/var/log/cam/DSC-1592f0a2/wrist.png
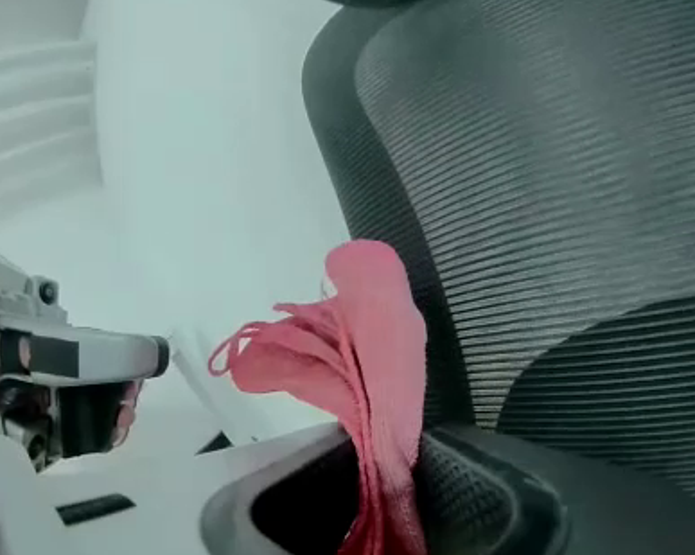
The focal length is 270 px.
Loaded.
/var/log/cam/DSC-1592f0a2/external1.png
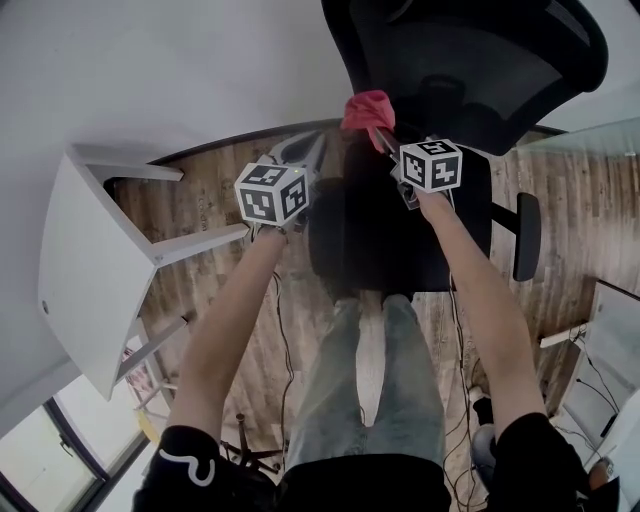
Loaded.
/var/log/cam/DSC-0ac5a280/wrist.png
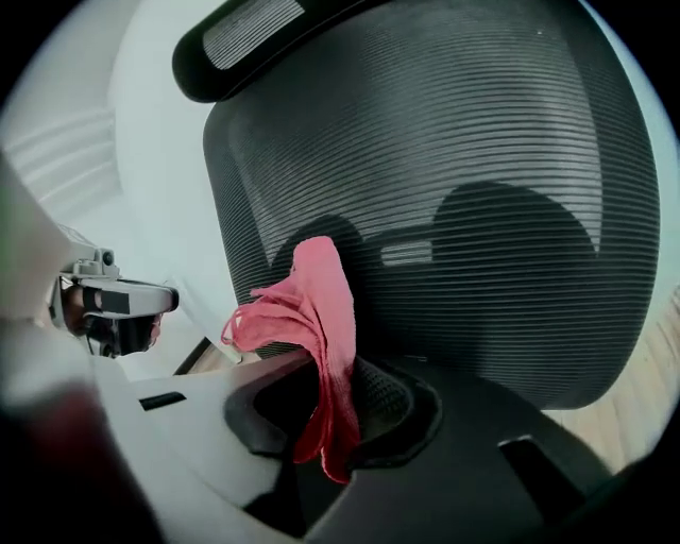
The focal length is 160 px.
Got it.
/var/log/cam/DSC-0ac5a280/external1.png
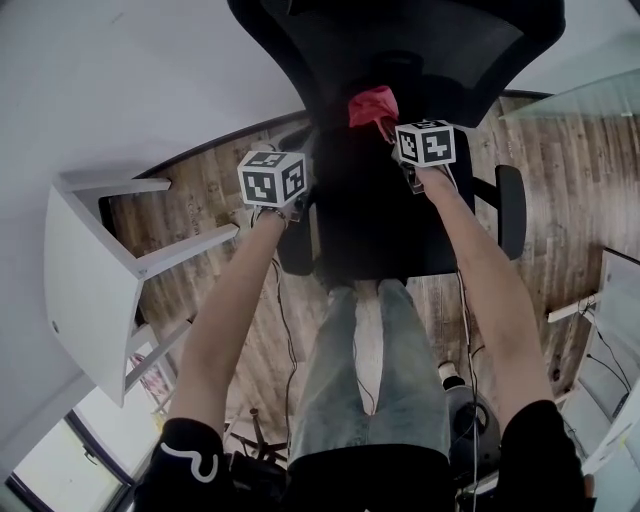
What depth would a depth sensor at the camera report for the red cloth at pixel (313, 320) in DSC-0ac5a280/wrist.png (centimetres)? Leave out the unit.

9.6

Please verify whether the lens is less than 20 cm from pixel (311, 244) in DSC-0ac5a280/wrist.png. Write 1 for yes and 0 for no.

1

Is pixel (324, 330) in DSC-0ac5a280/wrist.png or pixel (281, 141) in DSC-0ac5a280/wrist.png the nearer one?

pixel (324, 330) in DSC-0ac5a280/wrist.png

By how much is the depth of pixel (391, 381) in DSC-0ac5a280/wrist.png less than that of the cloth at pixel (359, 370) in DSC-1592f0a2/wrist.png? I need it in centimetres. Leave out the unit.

3.3

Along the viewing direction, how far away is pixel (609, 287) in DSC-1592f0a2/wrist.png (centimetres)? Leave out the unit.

8.3

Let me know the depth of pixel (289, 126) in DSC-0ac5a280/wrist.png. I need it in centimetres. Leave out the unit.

11.1

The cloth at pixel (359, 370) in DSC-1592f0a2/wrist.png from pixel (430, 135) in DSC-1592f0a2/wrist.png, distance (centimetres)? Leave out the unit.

14.2

